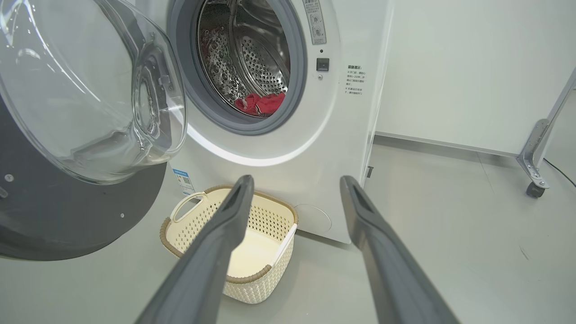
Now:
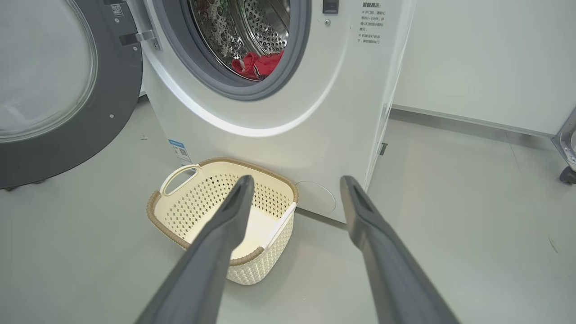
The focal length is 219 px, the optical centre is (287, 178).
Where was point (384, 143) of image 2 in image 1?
[370, 166]
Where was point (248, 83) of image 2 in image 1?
[251, 119]
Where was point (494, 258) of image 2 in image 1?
[474, 267]
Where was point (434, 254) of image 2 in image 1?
[422, 267]
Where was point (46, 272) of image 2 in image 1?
[52, 301]
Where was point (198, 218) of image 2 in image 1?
hidden
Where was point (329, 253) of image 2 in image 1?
[327, 270]
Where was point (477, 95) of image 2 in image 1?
[449, 123]
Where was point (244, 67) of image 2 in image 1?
[246, 105]
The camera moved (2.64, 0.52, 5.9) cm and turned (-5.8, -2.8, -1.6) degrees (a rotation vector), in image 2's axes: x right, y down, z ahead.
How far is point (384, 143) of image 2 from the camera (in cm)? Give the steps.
Match in image 1: (370, 166)
Lens distortion: small
Without the rotation = (370, 166) rotated by (5.8, 2.8, 1.6) degrees = (384, 146)
Parallax in y = 146 - 143 = 3 px, too small to triangulate
Depth by eye ≈ 87.4 cm
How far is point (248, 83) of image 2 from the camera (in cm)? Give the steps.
Match in image 1: (251, 119)
Lens distortion: small
Without the rotation = (251, 119) rotated by (5.8, 2.8, 1.6) degrees = (263, 94)
Parallax in x = 263 - 248 = 15 px
Pixels from centre = 263 - 287 = -24 px
Depth = (focal length × move right - pixels from centre × move ahead) / parallax = (219 × 2.64 - (-24) × 5.9) / 15 = (578.16 - (-141.6)) / 15 = 719.76 / 15 = 48.0 cm
